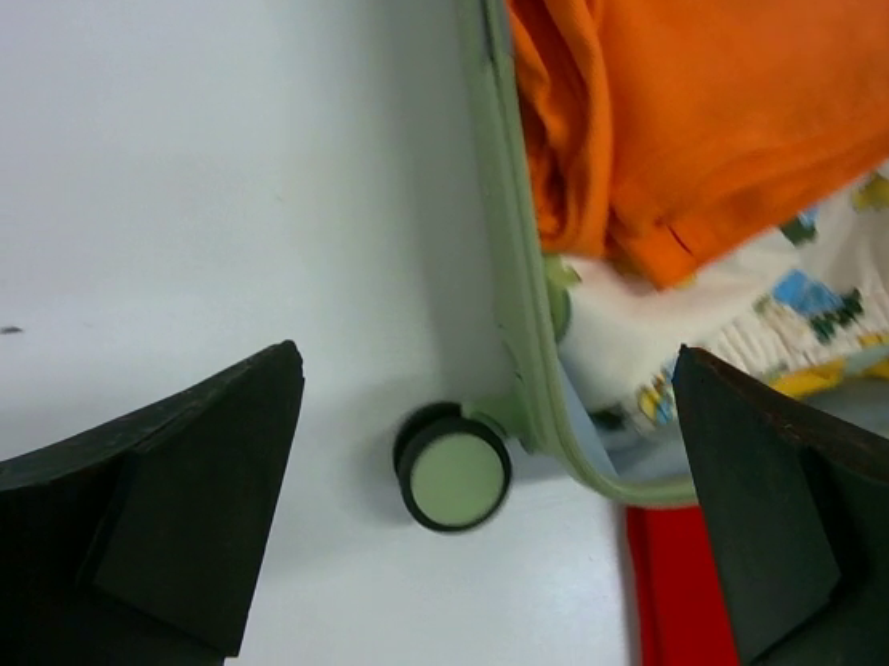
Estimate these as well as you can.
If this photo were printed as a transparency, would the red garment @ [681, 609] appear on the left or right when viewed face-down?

Left

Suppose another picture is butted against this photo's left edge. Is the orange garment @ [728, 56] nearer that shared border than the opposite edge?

No

